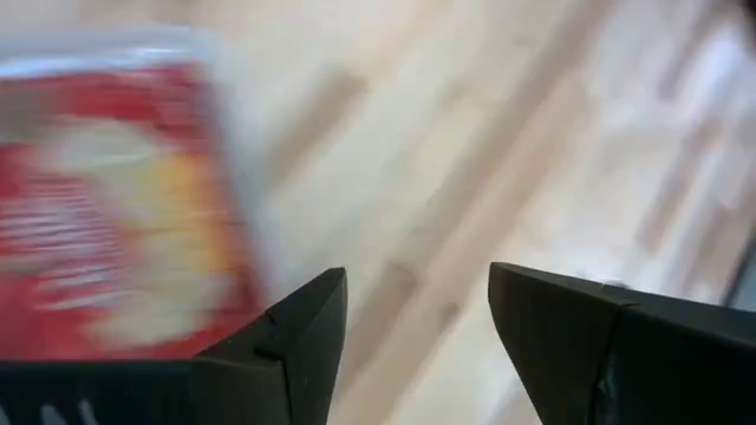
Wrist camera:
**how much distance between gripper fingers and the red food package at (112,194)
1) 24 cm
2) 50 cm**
1

